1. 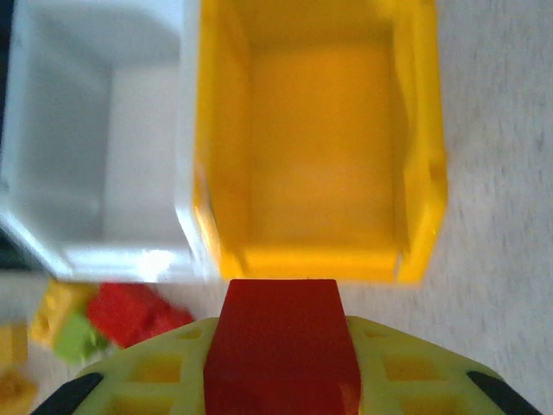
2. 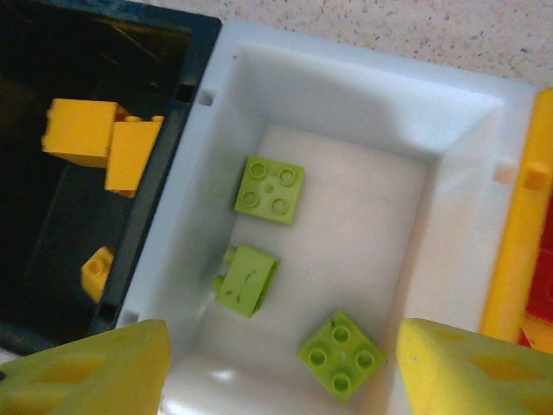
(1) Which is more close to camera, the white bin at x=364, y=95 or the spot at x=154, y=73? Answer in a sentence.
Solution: It looks like the white bin at x=364, y=95 is nearer.
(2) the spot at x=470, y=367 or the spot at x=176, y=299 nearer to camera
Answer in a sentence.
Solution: The spot at x=470, y=367 sits closer.
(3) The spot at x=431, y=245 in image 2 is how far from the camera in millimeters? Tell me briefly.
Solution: Depth: 151mm.
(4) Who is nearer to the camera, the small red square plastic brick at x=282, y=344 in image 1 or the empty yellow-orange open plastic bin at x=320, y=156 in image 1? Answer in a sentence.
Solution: The small red square plastic brick is closer to the camera.
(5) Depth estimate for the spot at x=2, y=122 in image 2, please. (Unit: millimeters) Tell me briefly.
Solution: Estimated at 173mm.
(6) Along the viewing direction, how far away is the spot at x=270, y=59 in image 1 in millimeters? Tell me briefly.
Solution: 253mm or so.
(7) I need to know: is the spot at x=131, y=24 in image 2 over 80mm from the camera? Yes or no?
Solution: yes
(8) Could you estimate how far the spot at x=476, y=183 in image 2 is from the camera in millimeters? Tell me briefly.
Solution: 123mm from the camera.
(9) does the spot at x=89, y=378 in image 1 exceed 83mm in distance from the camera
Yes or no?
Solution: no
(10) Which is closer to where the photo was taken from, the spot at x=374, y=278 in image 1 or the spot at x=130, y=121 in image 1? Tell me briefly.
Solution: Looks like the spot at x=374, y=278 in image 1.
